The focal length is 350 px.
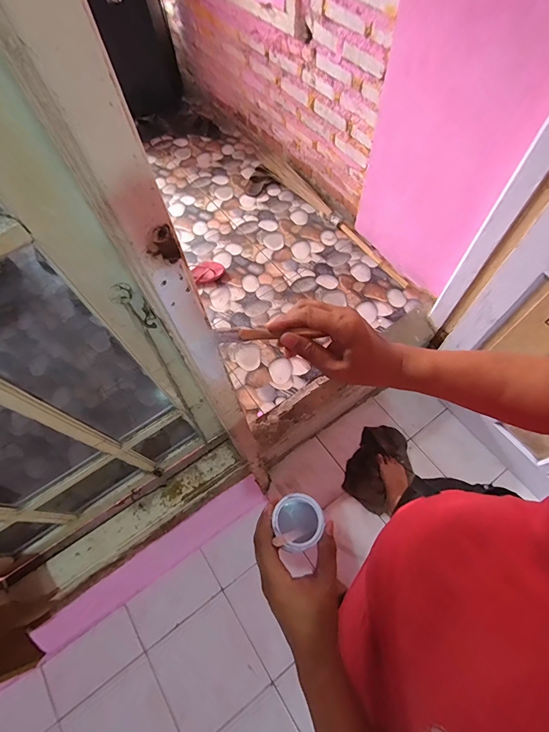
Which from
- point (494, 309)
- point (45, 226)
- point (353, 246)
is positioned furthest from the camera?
point (353, 246)

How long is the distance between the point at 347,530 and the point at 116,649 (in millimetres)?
874

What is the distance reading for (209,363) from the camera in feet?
1.467

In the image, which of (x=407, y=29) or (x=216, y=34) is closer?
(x=407, y=29)

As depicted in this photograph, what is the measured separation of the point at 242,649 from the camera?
3.781 feet

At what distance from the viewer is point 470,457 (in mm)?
1407

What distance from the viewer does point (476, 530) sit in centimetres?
33.1

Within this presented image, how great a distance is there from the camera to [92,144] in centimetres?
19.9

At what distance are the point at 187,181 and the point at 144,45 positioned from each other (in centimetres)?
74.5

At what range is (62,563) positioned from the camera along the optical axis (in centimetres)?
82.5

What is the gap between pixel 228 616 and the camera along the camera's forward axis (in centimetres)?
119.4

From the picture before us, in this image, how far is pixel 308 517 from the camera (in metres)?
0.438

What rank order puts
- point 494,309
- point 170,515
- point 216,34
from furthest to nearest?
point 216,34 → point 494,309 → point 170,515

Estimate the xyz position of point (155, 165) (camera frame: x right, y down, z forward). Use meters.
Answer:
(-0.592, -0.995, 1.755)

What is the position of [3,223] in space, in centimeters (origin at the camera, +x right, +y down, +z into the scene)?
(-21.6, -11.4, 28.2)

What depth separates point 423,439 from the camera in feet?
4.775

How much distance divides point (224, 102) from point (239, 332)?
198.7 cm

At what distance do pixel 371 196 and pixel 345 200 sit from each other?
202mm

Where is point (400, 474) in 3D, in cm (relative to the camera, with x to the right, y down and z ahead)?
(47.5, 40.9, 133.0)

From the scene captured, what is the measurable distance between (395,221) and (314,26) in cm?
66.0

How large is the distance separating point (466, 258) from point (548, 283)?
0.225 m

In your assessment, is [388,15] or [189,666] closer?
[388,15]

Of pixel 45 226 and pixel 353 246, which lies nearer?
pixel 45 226
